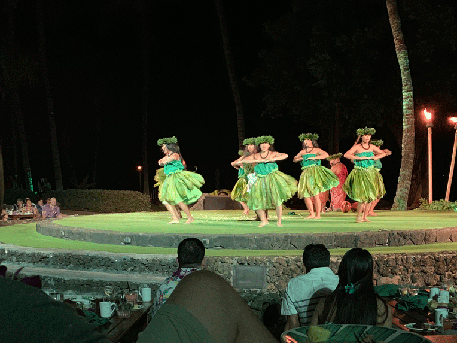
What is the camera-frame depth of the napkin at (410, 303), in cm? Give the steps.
Edges: (397, 303), (427, 302)
Real span parallel to the image plane ≈ 21.5 cm
Apparent span = √((427 - 397)² + (303 - 302)²) = 30 px
Focal length ≈ 640 px
Depth = focal length × real span / apparent span = 640 × 21.5 / 30 = 458.7 cm
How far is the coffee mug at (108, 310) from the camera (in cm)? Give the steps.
Edges: (99, 308), (116, 308)
Real span parallel to the image plane ≈ 10.9 cm
Apparent span = 116 - 99 = 17 px
Depth = focal length × real span / apparent span = 640 × 10.9 / 17 = 410.4 cm
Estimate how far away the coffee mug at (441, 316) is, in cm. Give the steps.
Edges: (441, 308), (441, 326)
Real span parallel to the image plane ≈ 11.1 cm
Apparent span = 326 - 308 = 18 px
Depth = focal length × real span / apparent span = 640 × 11.1 / 18 = 394.7 cm
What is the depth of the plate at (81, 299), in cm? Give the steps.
Edges: (70, 297), (94, 300)
Real span parallel to the image plane ≈ 17.3 cm
Apparent span = √((94 - 70)² + (300 - 297)²) = 24 px
Depth = focal length × real span / apparent span = 640 × 17.3 / 24 = 461.3 cm
